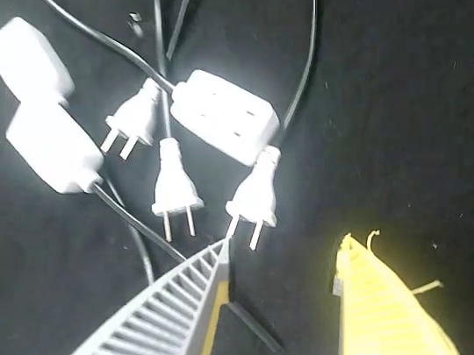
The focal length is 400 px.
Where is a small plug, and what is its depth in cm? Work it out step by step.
Location: (176, 196)
Edges: (154, 197), (191, 182)
Size in the image = sqrt((191 - 154)^2 + (197 - 182)^2) = 40 px
Physical size: about 2.0 cm
Distance from the camera = focal length * physical size / size in the image = 400 * 2.0 / 40 = 20.0 cm
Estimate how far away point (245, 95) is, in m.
0.193
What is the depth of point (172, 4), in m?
0.240
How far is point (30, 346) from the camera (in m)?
0.217
